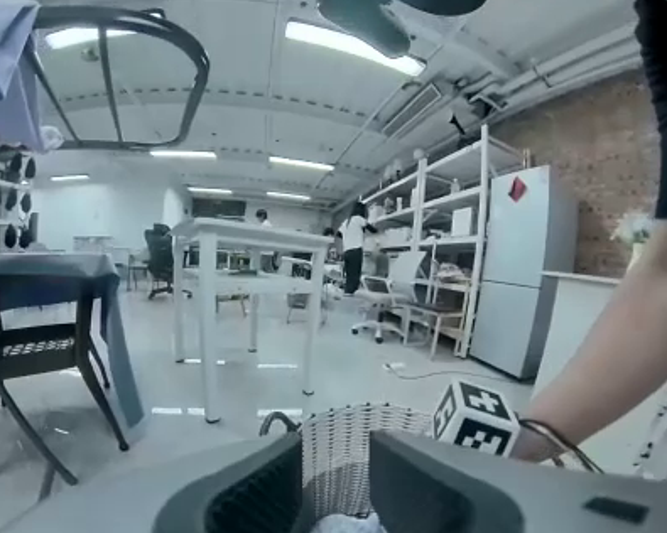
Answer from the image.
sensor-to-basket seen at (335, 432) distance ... 43 centimetres
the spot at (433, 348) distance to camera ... 176 centimetres
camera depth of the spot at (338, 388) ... 114 centimetres
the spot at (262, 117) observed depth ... 402 centimetres
